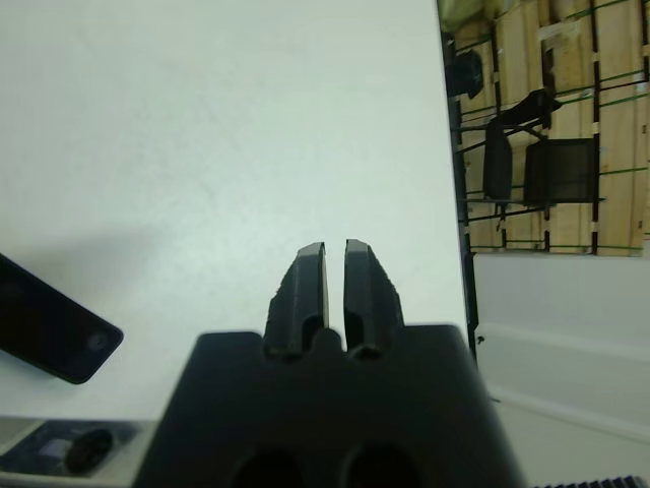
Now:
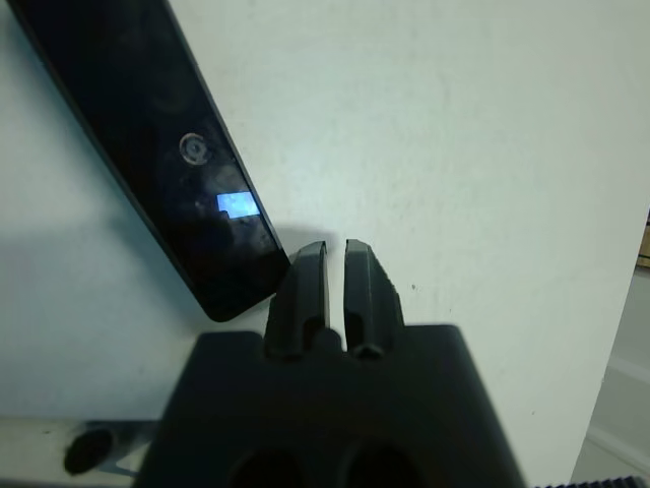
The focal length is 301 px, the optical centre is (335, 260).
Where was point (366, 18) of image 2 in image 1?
[114, 164]
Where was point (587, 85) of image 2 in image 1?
[351, 152]
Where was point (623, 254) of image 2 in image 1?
[441, 256]
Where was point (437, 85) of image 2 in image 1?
[199, 190]
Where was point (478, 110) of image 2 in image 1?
[247, 196]
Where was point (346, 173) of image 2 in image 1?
[127, 270]
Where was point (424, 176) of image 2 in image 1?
[208, 253]
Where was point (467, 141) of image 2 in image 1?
[244, 219]
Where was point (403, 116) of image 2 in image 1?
[172, 217]
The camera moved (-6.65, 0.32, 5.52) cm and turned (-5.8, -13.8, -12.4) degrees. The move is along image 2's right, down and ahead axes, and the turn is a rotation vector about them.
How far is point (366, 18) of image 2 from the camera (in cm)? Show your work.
In image 1: (114, 164)
Lens distortion: small
Corrected for the turn = (114, 164) rotated by (5.8, 13.8, 12.4) degrees = (229, 109)
Parallax in x = 229 - 366 = -137 px
Pixels from centre = 229 - 335 = -106 px
Depth = (focal length × move right - pixels from centre × move ahead) / parallax = (301 × (-6.65) - (-106) × 5.52) / (-137) = (-2001.65 - (-585.12)) / (-137) = -1416.53 / (-137) = 10.3 cm
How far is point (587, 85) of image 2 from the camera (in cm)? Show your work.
In image 1: (351, 152)
Lens distortion: small
Corrected for the turn = (351, 152) rotated by (5.8, 13.8, 12.4) degrees = (457, 124)
Parallax in x = 457 - 587 = -130 px
Pixels from centre = 457 - 335 = 122 px
Depth = (focal length × move right - pixels from centre × move ahead) / parallax = (301 × (-6.65) - 122 × 5.52) / (-130) = (-2001.65 - 673.44) / (-130) = -2675.09 / (-130) = 20.6 cm
